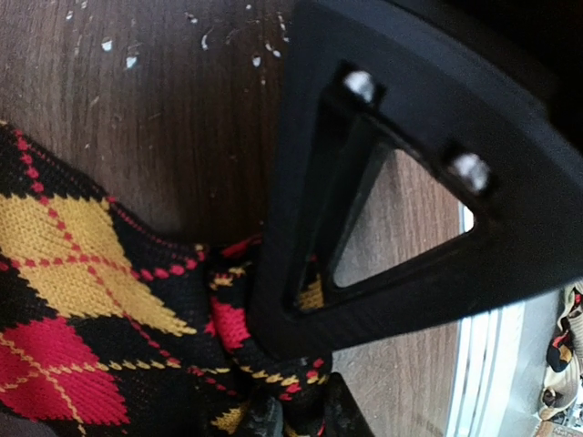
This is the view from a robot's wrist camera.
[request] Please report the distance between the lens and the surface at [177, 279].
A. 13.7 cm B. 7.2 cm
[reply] B
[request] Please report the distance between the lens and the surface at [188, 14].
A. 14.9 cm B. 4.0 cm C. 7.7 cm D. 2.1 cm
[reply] C
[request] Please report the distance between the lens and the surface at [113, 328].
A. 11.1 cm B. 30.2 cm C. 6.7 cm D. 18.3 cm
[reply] C
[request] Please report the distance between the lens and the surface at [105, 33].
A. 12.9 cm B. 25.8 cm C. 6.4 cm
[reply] C
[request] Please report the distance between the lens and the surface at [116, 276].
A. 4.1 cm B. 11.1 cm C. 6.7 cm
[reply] C
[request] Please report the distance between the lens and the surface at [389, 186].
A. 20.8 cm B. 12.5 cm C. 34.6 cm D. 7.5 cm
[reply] B
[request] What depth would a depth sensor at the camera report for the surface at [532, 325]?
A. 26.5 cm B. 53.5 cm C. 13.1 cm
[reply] A
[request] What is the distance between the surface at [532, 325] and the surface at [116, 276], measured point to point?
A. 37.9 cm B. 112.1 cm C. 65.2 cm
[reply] A
